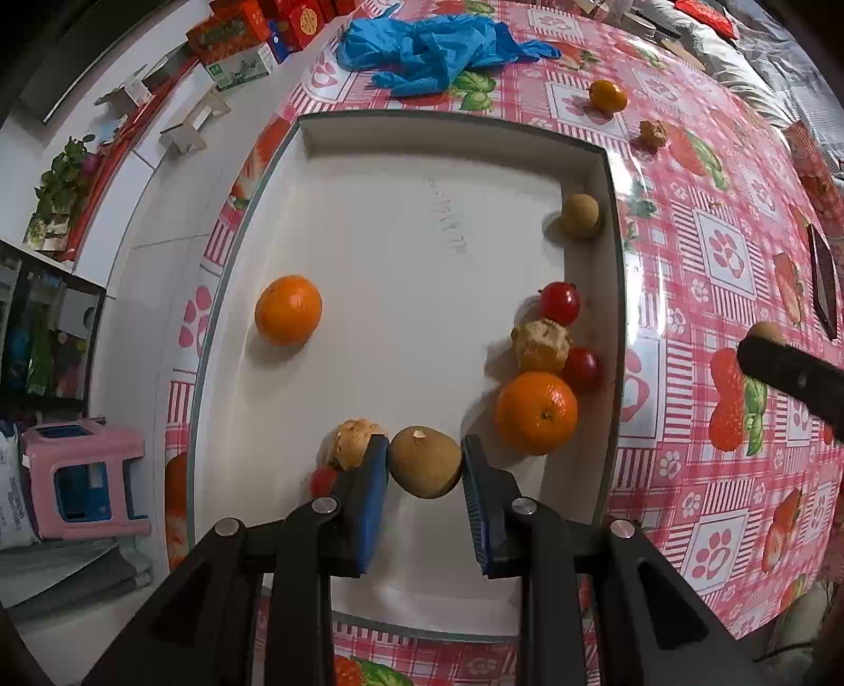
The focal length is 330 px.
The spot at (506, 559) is 4 inches above the work surface.
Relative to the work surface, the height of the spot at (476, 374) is 0 inches.
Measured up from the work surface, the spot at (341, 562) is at 4 inches.
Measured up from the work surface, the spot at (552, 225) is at 0 inches.
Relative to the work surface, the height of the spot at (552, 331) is 1 inch.
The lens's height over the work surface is 7 inches.
